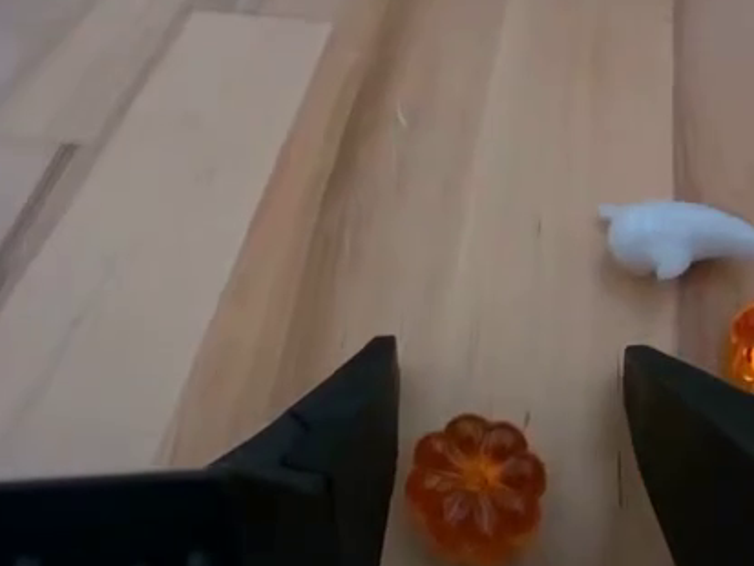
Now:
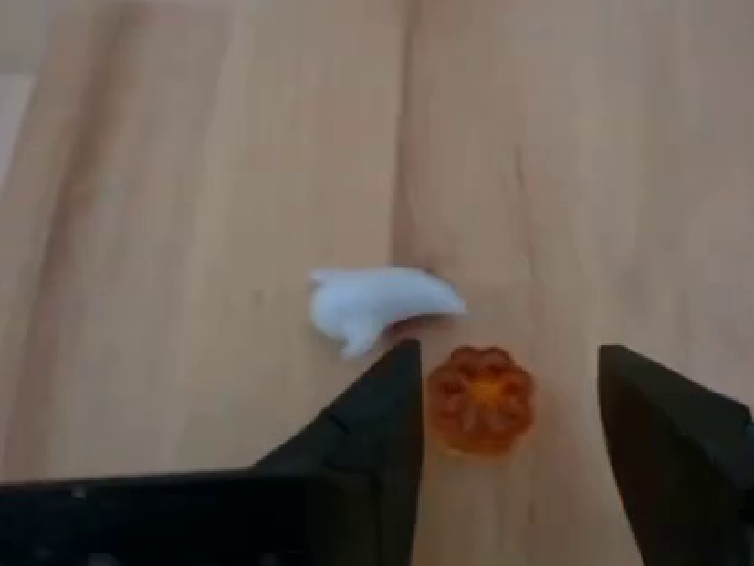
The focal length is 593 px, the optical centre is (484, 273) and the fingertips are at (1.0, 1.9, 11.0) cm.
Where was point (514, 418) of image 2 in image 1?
out of view
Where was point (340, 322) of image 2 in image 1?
[645, 250]
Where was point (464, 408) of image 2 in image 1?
out of view
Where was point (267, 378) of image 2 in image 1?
[552, 305]
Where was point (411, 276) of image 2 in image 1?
[718, 211]
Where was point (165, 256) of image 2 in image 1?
[447, 180]
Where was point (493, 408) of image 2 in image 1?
out of view
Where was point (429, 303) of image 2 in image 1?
[738, 242]
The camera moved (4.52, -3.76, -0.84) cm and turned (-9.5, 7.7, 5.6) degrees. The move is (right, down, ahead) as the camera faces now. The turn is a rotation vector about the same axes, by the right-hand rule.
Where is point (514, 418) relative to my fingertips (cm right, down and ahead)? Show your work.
In image 1: out of view, so can't triangulate
Depth by eye ≈ 12.6 cm
Right of the camera = (x − centre x) × depth / focal length = (514 − 484) × 12.6 / 593 = 0.6 cm
Down from the camera = (y − centre y) × depth / focal length = (418 − 273) × 12.6 / 593 = 3.1 cm
From the fingertips = (right, down, depth) − fingertips = (0.6, 3.1, 12.6) − (1.0, 1.9, 11.0) = (-0.4, 1.2, 1.6) cm
Between the fingers? maybe
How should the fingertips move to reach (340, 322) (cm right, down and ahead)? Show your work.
In image 1: (645, 250)
Lens distortion: small
Without the rotation = (645, 250) rotated by (9.5, -7.7, -5.6) degrees = (557, 140)
Parallax in x = 557 − 340 = 217 px
Pixels from centre = 557 − 484 = 73 px
Depth = (focal length × move right − pixels from centre × move ahead) / parallax = (593 × 4.52 − 73 × (-0.84)) / 217 = (2680.36 − (-61.32)) / 217 = 2741.68 / 217 = 12.6 cm
Right of the camera = (x − centre x) × depth / focal length = (340 − 484) × 12.6 / 593 = -3.1 cm
Down from the camera = (y − centre y) × depth / focal length = (322 − 273) × 12.6 / 593 = 1.0 cm
From the fingertips = (right, down, depth) − fingertips = (-3.1, 1.0, 12.6) − (1.0, 1.9, 11.0) = (-4.1, -0.9, 1.6) cm
Between the fingers? no
